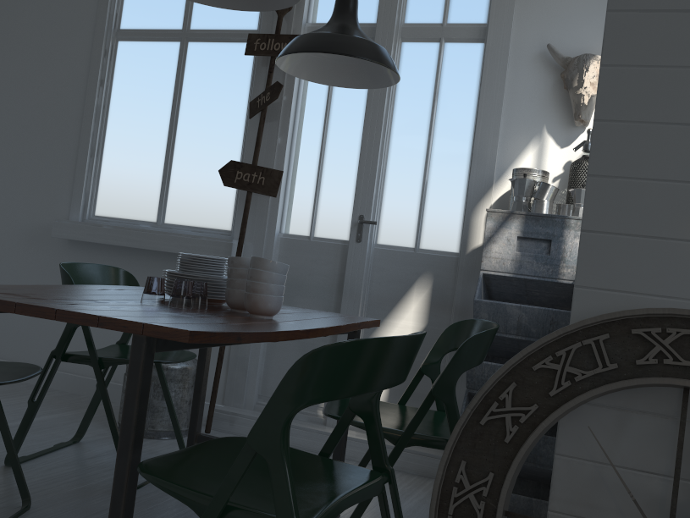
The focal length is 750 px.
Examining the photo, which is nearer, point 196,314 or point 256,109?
point 196,314

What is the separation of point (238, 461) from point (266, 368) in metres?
3.31

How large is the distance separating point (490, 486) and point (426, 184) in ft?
9.62

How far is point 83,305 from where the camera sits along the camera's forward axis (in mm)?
2316

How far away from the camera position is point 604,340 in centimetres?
187

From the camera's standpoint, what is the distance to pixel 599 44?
424 cm

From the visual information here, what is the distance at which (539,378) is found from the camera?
6.27 ft

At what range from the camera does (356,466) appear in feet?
7.12

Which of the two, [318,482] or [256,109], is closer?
[318,482]

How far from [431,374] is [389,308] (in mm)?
1426

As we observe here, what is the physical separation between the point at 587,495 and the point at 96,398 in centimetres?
301

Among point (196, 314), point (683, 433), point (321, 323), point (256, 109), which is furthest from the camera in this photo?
point (256, 109)

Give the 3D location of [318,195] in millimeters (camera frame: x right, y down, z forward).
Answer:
(-171, -418, 4909)

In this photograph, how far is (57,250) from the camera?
5612 millimetres

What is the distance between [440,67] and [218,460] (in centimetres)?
327

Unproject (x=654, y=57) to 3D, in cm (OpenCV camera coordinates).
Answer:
(81, -53, 192)

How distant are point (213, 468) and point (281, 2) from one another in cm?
188

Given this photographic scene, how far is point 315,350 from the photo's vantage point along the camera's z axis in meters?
1.61

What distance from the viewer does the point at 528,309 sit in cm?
361

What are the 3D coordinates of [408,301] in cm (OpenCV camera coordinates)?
(39, 26, 463)

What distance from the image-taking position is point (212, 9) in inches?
209

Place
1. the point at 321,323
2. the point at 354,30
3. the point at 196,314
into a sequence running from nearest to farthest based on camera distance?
the point at 196,314 → the point at 321,323 → the point at 354,30
